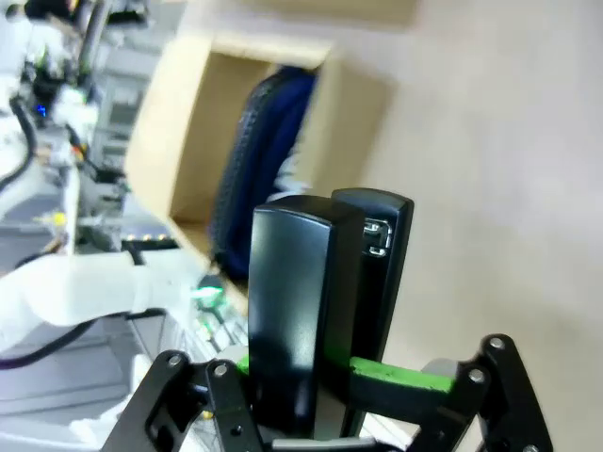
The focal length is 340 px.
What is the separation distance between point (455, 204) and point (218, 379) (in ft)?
0.721

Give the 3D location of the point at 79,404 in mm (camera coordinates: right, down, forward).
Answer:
(-2284, 1767, 2713)

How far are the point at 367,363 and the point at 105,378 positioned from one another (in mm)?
3902

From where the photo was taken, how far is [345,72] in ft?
0.788

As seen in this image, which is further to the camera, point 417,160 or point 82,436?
point 82,436

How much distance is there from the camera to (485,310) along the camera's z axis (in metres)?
0.233

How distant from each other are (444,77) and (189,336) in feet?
2.629

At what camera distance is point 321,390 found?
9.5cm

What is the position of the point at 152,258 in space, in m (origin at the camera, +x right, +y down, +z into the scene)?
(-0.279, 0.048, 0.603)

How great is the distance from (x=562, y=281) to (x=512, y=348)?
145 mm

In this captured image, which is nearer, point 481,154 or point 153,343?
point 481,154

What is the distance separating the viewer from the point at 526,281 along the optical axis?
21.1cm

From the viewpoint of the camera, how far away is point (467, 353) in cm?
24.2

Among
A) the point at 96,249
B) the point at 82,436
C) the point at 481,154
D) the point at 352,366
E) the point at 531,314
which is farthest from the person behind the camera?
the point at 96,249

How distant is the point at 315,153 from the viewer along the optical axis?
0.835 ft

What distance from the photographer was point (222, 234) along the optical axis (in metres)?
0.311

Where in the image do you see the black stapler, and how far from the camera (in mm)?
[320,273], 88 mm

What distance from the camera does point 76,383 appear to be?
277.2 centimetres
